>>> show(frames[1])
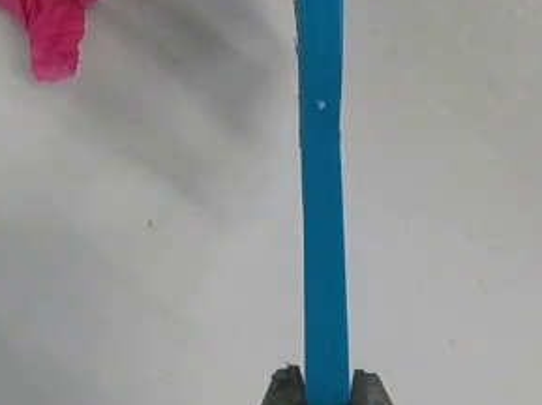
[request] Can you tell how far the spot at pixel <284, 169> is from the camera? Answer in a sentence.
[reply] The spot at pixel <284, 169> has a depth from the camera of 27.0 cm.
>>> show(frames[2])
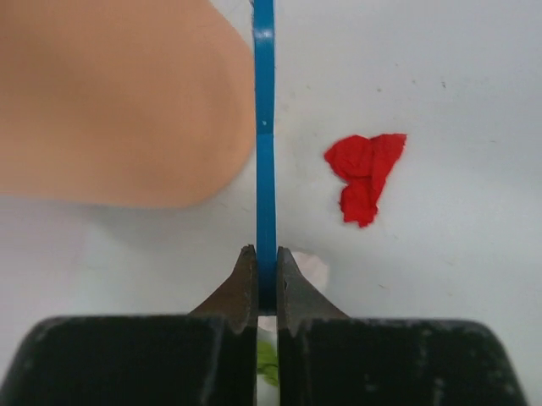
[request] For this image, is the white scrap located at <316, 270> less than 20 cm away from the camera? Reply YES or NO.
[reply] NO
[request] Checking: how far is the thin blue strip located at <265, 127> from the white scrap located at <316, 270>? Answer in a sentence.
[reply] The real-world distance between the thin blue strip located at <265, 127> and the white scrap located at <316, 270> is approximately 16.8 cm.
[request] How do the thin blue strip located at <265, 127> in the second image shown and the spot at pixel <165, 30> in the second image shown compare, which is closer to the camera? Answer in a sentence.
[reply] Comparing the thin blue strip located at <265, 127> in the second image shown with the spot at pixel <165, 30> in the second image shown, the nearer to the camera is the thin blue strip located at <265, 127> in the second image shown.
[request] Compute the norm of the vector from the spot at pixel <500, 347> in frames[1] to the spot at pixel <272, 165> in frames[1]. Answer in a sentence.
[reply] The direct distance between the spot at pixel <500, 347> in frames[1] and the spot at pixel <272, 165> in frames[1] works out to 11.5 cm.
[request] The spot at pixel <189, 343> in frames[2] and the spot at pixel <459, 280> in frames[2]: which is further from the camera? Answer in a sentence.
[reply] Between the spot at pixel <189, 343> in frames[2] and the spot at pixel <459, 280> in frames[2], the greater distance from the camera belongs to the spot at pixel <459, 280> in frames[2].
